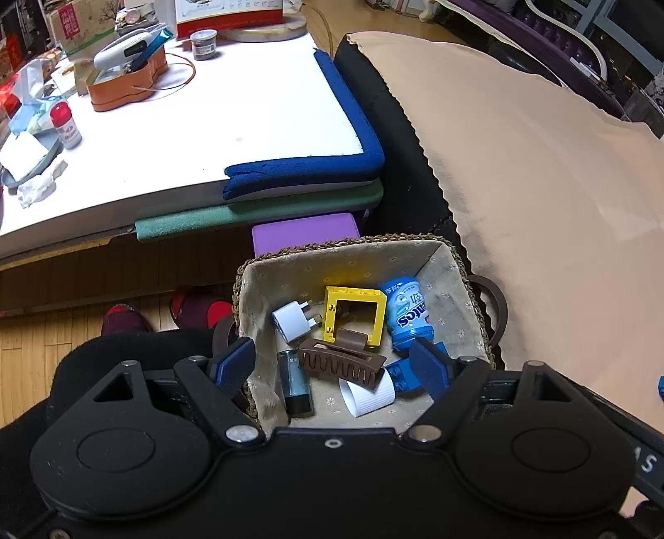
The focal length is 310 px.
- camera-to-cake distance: Not in the image.
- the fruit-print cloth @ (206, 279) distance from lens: Not found.
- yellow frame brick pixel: (355, 315)
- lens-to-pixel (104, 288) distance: 52.5 centimetres.
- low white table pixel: (208, 125)
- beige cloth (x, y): (540, 187)
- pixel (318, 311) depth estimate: 34.3 centimetres.
